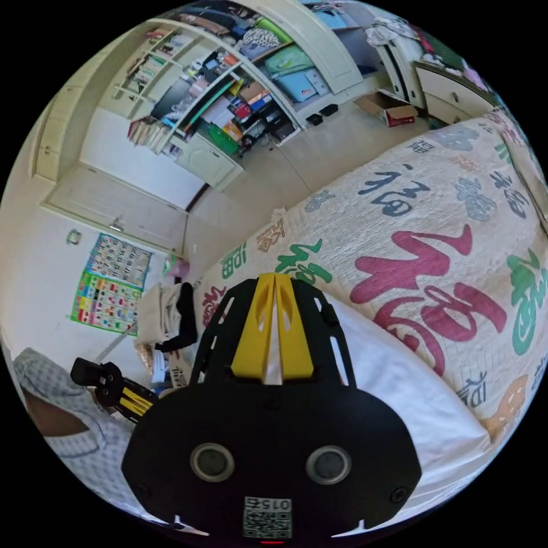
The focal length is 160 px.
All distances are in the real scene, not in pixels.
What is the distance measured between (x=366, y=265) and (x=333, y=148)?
1103 mm

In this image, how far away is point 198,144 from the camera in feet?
3.634

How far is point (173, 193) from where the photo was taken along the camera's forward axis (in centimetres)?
197.0

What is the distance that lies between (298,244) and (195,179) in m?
2.461

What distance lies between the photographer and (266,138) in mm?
1426

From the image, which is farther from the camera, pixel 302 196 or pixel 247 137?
pixel 247 137

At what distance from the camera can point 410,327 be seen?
14.9cm

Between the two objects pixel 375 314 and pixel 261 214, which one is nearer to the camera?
pixel 375 314

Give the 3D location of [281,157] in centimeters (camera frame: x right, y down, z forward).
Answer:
(6.0, -103.6, 115.7)

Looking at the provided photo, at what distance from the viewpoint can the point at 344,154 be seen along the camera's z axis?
771mm

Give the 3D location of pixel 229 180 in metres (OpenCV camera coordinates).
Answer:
(-0.516, -1.117, 1.592)

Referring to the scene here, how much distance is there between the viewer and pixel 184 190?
2015 mm

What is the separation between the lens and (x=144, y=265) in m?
1.448

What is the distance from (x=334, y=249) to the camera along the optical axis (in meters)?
0.243

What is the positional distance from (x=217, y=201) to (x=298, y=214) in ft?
5.771

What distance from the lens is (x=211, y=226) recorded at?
1601 mm

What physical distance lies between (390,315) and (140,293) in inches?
75.75

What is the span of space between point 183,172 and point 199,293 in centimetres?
225.5

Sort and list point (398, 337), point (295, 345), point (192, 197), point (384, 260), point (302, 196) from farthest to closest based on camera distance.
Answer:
point (192, 197) → point (302, 196) → point (384, 260) → point (398, 337) → point (295, 345)

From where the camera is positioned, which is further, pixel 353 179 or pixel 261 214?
pixel 261 214

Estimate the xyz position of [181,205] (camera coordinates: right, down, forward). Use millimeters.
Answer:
(-1535, -1187, 2226)

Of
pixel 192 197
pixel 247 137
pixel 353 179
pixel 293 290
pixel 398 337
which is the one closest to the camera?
pixel 293 290

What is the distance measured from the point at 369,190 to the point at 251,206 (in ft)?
3.738
